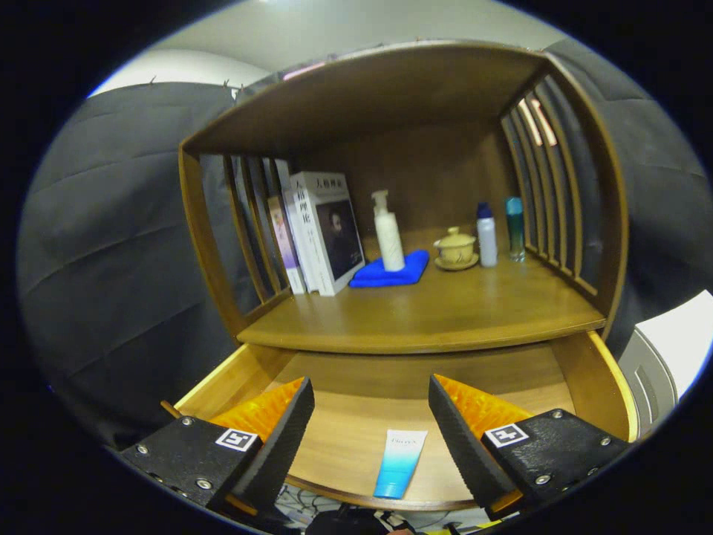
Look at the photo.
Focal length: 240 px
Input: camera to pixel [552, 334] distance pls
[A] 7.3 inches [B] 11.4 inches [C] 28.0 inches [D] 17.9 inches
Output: A
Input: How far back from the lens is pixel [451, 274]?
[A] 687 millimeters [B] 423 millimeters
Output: B
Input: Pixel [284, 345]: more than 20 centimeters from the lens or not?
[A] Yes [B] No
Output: A
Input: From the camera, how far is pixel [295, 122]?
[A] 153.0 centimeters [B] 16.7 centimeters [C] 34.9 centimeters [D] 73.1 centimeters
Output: C
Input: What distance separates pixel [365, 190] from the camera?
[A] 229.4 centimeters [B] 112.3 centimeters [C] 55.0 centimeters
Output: C
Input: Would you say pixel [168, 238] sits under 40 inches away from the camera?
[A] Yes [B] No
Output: A
